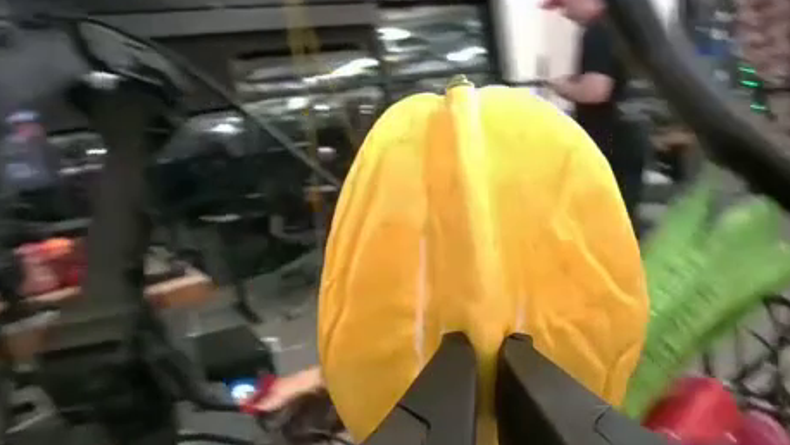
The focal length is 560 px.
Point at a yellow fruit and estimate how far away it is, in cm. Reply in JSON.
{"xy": [483, 247], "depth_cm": 10.6}
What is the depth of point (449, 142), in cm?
11.2
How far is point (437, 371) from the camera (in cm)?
8.7
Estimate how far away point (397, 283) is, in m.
0.115
